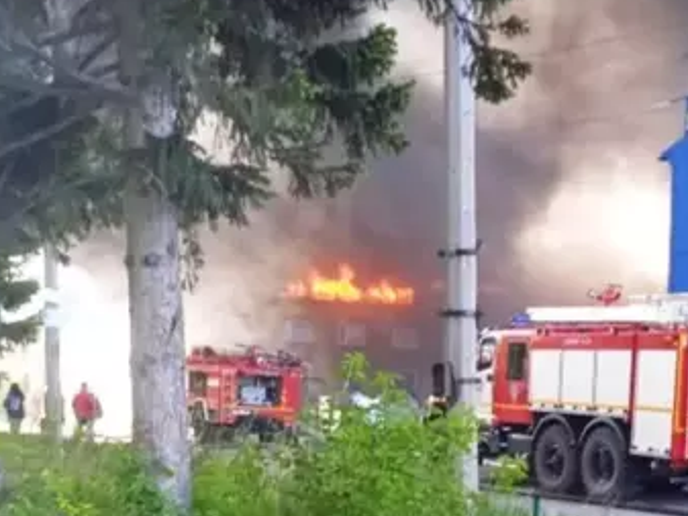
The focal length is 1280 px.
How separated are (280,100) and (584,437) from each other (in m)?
10.5

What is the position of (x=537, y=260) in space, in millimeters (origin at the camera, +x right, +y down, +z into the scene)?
(4733, 50, 31211)

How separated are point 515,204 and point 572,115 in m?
2.65

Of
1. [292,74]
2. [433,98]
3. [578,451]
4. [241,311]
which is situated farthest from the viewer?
[241,311]

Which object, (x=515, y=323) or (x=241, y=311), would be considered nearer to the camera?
(x=515, y=323)

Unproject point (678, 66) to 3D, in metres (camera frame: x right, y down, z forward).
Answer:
(7.96, -4.56, 30.25)

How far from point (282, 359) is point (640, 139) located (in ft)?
36.3

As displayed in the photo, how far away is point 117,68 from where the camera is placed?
6341 mm

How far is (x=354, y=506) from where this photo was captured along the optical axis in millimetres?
5628

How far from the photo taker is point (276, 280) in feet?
105

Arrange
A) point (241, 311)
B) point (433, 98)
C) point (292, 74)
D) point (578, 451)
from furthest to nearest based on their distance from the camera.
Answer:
point (241, 311)
point (433, 98)
point (578, 451)
point (292, 74)

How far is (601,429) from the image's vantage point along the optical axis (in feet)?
49.9

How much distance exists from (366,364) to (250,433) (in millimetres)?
907

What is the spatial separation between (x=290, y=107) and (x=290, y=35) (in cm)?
92

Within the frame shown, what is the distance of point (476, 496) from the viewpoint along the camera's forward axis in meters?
6.52

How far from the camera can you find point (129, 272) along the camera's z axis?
20.6 ft

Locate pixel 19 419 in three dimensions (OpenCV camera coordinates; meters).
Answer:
(-6.86, 3.41, 27.48)

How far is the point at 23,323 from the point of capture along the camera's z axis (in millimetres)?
20358

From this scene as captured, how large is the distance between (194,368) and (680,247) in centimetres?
942

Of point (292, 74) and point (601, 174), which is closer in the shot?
point (292, 74)

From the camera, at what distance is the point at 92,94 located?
615 cm

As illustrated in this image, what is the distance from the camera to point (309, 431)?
19.4 ft

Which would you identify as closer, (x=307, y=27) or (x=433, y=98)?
(x=307, y=27)
